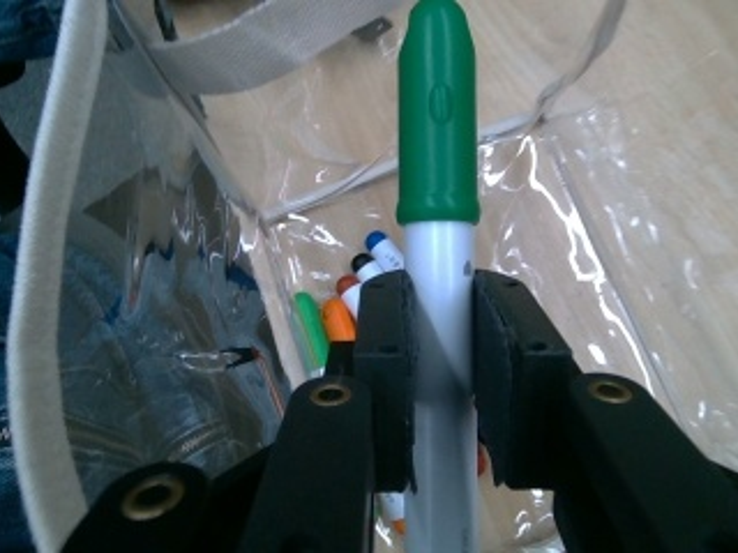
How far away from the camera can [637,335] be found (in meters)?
0.292

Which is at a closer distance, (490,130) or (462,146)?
(462,146)

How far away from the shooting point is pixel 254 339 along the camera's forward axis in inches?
12.51

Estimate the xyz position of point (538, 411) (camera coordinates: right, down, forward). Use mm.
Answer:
(25, 20, 73)

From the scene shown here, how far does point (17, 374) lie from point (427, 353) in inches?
3.10

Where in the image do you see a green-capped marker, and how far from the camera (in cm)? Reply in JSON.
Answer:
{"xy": [439, 127], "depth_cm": 10.5}

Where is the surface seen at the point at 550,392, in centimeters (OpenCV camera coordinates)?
(2.7, 1.7, 7.3)

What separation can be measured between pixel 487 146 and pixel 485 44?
0.260 feet

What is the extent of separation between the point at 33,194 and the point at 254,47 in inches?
3.44

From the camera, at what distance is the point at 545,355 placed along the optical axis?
7.2cm

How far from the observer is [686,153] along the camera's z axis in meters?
0.316

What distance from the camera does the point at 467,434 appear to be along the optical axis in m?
0.099

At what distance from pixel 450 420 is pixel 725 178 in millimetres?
316

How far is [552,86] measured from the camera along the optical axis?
1.099ft

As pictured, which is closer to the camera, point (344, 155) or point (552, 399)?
point (552, 399)

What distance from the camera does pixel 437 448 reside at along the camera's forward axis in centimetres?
9.6

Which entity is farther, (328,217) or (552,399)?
(328,217)

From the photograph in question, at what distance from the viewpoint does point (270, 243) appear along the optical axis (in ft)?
1.050
